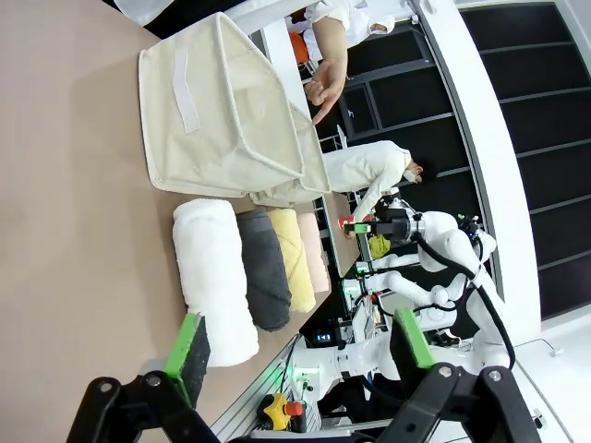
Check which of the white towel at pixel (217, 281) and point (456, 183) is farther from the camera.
Point (456, 183).
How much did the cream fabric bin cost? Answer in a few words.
Can't tell from the photo.
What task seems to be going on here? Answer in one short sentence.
A robot seems to be putting rolled towels into a fabric bin, or taking them out.
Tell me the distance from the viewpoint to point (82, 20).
29.5 centimetres.
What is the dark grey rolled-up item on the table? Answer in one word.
Towel
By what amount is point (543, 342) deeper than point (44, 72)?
288.0 centimetres.
